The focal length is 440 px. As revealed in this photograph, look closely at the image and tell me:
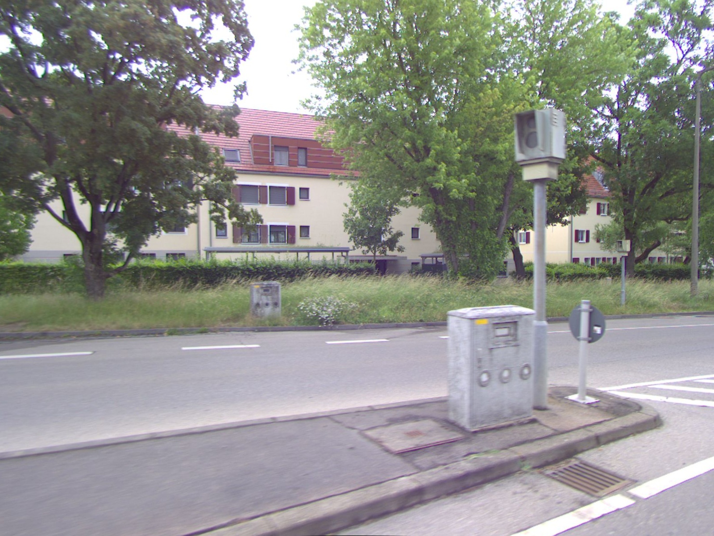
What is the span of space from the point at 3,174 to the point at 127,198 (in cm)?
390

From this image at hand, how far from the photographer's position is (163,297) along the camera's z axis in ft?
43.2

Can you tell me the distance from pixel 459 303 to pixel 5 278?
1739cm

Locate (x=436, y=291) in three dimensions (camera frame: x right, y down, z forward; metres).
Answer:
(2.72, 0.78, 15.07)

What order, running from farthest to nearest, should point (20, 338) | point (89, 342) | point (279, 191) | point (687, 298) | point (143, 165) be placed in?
point (279, 191) → point (687, 298) → point (143, 165) → point (20, 338) → point (89, 342)

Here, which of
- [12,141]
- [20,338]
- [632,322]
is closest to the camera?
[20,338]

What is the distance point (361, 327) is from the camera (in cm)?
1187

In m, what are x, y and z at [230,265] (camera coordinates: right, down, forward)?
(-6.12, -0.08, 21.26)

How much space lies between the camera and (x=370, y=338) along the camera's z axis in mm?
10034

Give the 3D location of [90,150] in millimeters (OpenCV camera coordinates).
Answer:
(-6839, -2883, 11288)

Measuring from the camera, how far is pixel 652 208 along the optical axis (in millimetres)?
26761

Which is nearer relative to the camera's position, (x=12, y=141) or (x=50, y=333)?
(x=50, y=333)

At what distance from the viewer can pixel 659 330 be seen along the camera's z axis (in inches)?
488

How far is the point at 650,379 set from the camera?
6474 millimetres

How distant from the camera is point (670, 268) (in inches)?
1592

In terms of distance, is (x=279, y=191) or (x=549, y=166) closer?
(x=549, y=166)

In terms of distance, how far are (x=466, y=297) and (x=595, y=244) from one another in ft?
132

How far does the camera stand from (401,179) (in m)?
19.1

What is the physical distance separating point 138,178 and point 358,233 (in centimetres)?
1611

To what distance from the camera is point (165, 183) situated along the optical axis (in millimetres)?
12912

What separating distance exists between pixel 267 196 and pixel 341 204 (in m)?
5.72

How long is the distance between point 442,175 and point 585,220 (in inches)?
1537

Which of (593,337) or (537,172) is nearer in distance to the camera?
(537,172)
